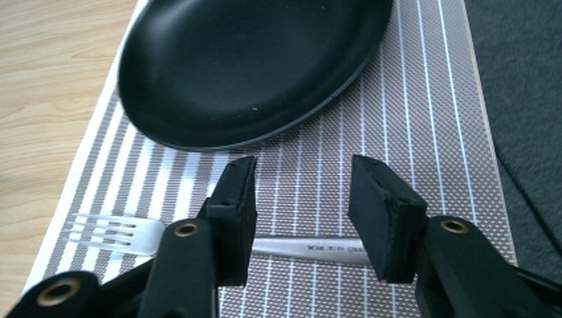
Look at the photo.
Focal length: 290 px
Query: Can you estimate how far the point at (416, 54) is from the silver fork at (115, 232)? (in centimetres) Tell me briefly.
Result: Around 23.6 cm, point to point.
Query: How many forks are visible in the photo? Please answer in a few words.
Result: One fork
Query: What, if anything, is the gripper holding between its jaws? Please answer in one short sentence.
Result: The gripper does not appear to be holding anything.
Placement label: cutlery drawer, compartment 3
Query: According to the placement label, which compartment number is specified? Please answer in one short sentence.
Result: The label specifies compartment 3.
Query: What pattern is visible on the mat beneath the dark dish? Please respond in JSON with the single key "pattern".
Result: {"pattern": "striped"}
